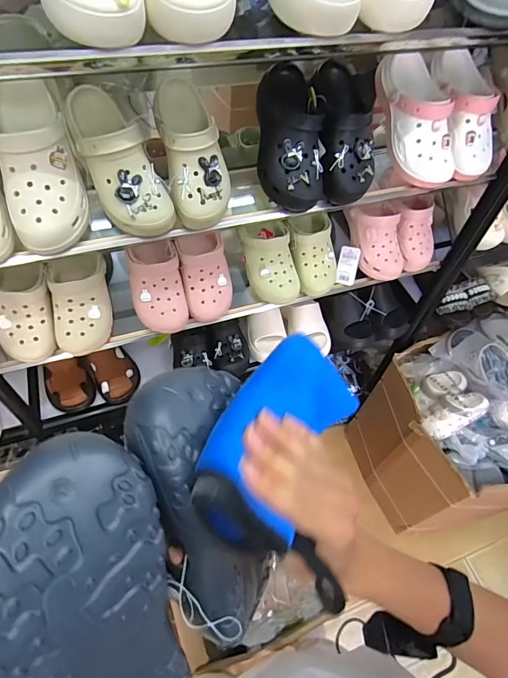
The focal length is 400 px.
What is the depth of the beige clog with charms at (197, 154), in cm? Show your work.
Edge pixels: (176, 77), (208, 228)
True span ≈ 24.2 cm
Span in pixels = √((208 − 176)² + (228 − 77)²) = 154 px
Distance from the camera = focal length × true span / span in pixels = 400 × 24.2 / 154 = 62.9 cm
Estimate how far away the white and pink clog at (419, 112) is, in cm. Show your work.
Edge pixels: (404, 53), (432, 188)
True span ≈ 26.0 cm
Span in pixels = √((432 − 404)² + (188 − 53)²) = 138 px
Distance from the camera = focal length × true span / span in pixels = 400 × 26.0 / 138 = 75.4 cm
